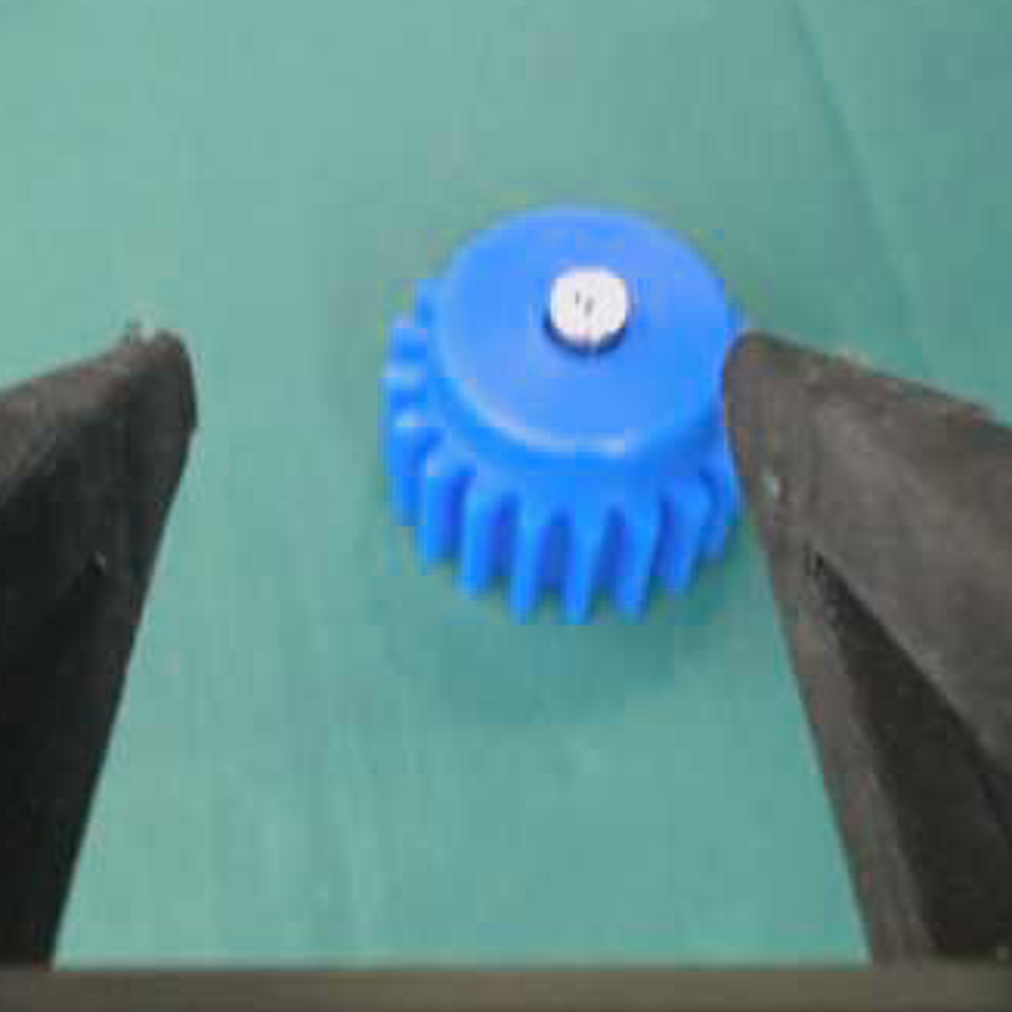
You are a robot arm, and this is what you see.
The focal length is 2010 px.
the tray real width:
Not in the image
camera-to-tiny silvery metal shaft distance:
0.322 metres
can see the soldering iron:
No
